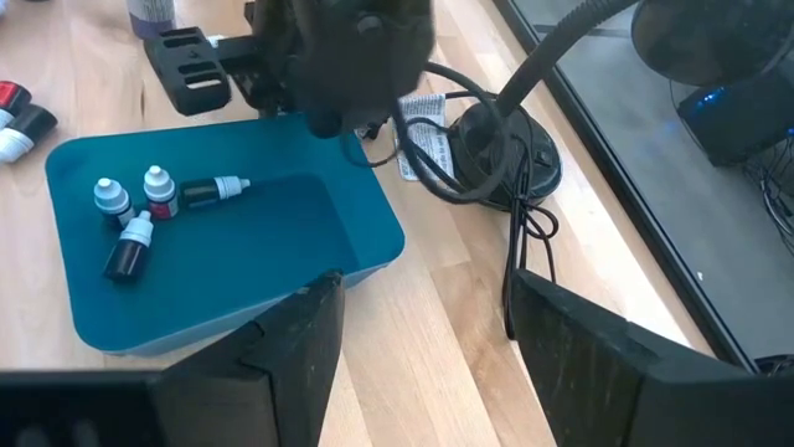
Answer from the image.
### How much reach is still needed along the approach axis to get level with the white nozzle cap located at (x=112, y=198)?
approximately 13.9 cm

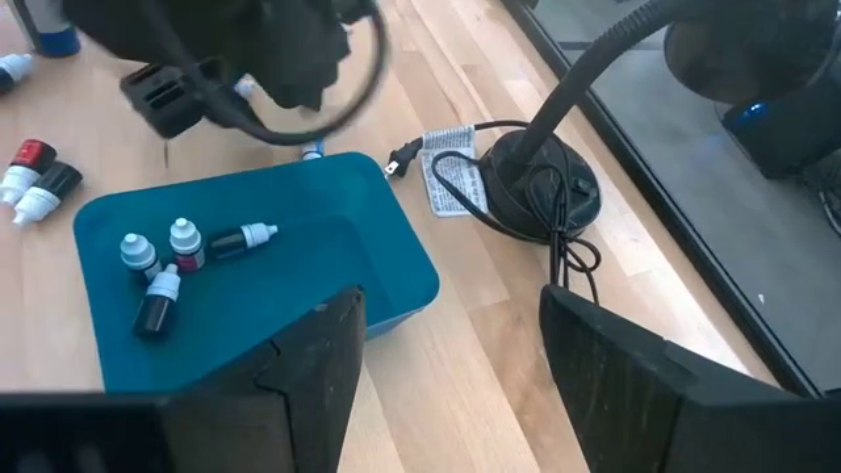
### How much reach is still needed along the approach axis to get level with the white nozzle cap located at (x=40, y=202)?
approximately 17.1 cm

